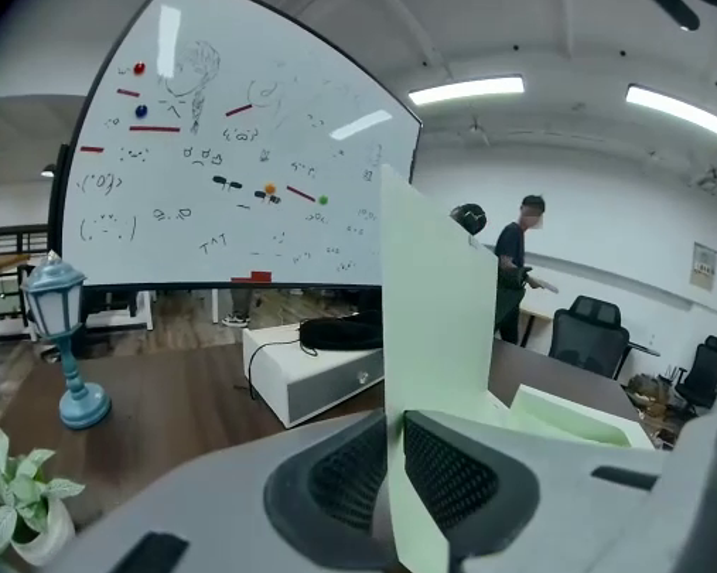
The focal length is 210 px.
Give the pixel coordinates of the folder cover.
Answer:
(433, 303)

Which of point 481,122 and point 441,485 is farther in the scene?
point 481,122

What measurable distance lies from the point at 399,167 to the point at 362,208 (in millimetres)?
309

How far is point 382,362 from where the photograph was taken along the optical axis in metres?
0.343

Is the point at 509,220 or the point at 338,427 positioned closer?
the point at 338,427

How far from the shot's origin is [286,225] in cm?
65.8

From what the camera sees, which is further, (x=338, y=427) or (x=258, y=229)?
(x=258, y=229)

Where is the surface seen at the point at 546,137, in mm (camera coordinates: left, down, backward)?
(-2392, -2104, -1891)

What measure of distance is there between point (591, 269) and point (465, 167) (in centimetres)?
239.9

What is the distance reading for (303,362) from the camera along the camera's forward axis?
0.832ft

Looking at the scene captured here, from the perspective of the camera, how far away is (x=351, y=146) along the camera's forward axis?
2.417ft

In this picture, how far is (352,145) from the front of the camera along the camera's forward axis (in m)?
0.740

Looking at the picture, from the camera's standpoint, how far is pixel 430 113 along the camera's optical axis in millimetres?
2753

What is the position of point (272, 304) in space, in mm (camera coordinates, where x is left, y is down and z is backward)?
(1323, 265, -3210)

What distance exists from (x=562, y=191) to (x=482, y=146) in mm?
1410

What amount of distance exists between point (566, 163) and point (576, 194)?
47.8 centimetres

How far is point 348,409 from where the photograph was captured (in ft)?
0.897

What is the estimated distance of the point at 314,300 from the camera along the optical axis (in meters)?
3.865
